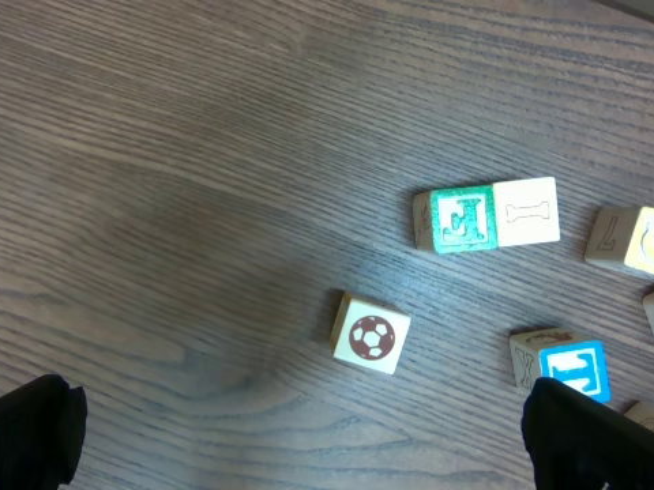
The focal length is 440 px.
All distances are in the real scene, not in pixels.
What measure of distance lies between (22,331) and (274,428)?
149 millimetres

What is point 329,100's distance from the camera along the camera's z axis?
24.1cm

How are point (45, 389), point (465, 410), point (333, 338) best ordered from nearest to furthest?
1. point (45, 389)
2. point (333, 338)
3. point (465, 410)

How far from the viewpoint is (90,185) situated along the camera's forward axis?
9.09 inches

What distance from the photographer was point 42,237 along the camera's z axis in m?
0.23

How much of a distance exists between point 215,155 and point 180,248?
54 millimetres

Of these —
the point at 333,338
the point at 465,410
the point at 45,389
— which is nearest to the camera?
the point at 45,389

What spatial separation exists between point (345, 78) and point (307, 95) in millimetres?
23

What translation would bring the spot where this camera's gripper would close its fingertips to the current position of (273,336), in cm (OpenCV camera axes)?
(-2.0, 1.6, 14.6)

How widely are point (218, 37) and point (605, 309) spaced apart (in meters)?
0.26

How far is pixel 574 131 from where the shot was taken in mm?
251

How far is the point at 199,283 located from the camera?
0.24 meters

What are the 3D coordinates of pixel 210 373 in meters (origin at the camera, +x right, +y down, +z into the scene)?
(-0.064, 0.071, 0.238)

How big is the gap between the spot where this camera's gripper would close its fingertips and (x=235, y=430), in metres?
0.17

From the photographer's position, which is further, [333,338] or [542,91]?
[542,91]

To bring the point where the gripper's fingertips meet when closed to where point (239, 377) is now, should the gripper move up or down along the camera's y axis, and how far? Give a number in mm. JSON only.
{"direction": "down", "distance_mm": 39}

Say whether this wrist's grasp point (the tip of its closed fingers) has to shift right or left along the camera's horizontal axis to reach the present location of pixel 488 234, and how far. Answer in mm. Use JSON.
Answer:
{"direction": "right", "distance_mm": 85}

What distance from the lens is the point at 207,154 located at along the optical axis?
0.24m

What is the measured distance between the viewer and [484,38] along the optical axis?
0.810ft

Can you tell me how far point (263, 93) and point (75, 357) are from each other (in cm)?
17.8

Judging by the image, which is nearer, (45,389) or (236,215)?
(45,389)

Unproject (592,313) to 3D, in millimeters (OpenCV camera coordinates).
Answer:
(144, 38, 254)

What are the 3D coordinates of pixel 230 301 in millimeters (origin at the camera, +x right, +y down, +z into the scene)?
(-53, 31, 238)

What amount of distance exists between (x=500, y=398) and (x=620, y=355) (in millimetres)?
70

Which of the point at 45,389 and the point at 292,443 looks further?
the point at 292,443

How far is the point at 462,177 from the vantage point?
0.25m

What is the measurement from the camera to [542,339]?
0.23 m
